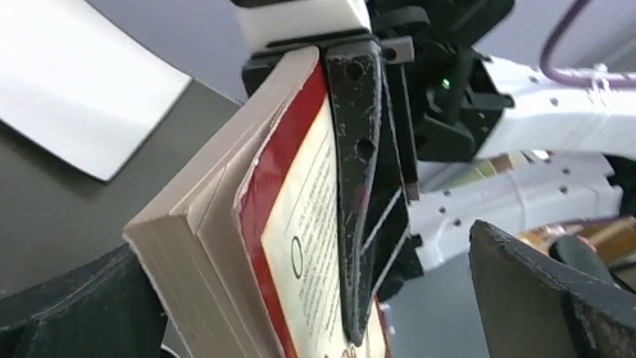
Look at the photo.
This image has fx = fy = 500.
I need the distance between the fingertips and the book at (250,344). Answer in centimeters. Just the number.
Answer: 4
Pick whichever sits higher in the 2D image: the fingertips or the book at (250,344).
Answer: the fingertips
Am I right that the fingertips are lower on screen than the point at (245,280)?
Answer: no
